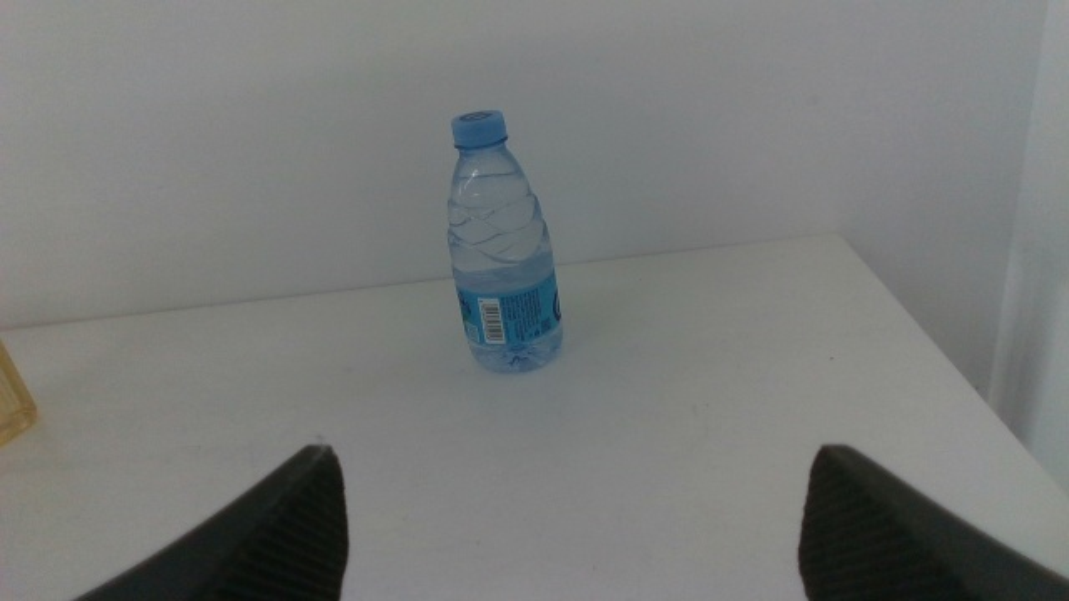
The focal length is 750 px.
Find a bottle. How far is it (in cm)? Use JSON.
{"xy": [498, 234], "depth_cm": 45.1}
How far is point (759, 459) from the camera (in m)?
0.385
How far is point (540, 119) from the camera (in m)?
0.591
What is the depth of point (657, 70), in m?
0.569
